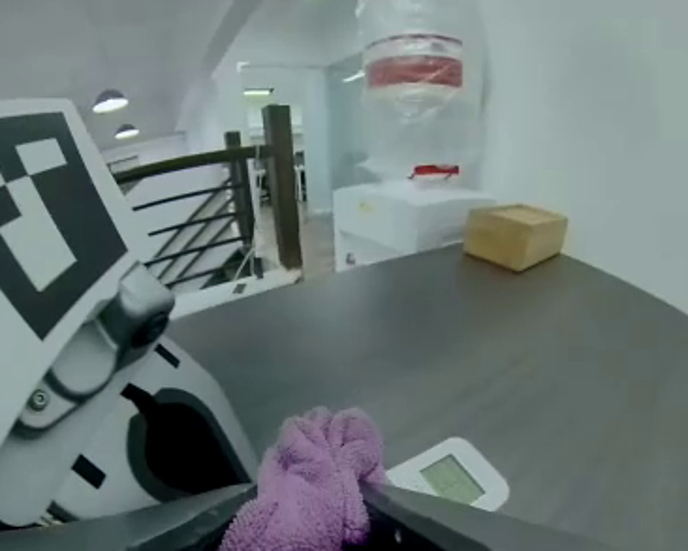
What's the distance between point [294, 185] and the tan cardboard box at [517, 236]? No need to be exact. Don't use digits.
one hundred seventy-seven centimetres
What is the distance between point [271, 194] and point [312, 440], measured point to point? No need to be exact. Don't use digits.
two hundred eleven centimetres
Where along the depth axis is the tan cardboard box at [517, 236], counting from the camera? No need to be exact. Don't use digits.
forty-five centimetres
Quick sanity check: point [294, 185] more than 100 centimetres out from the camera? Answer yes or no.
yes
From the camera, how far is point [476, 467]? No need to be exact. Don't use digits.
fifteen centimetres
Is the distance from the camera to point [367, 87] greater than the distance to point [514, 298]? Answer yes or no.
yes
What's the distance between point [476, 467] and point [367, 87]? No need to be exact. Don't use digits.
seventy centimetres
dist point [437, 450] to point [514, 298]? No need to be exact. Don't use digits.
twenty-eight centimetres
